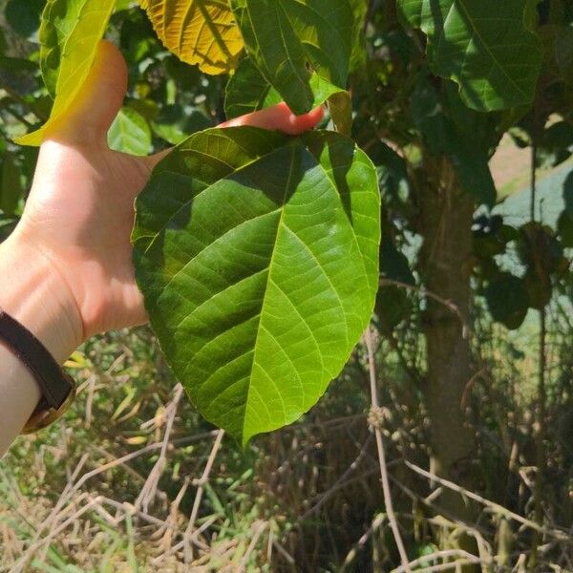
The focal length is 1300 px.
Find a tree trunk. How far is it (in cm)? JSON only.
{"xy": [447, 324], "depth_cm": 272.5}
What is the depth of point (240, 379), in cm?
142.3
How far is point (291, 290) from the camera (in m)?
1.410
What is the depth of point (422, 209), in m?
2.633
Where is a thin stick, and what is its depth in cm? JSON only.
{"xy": [383, 453], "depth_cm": 222.6}
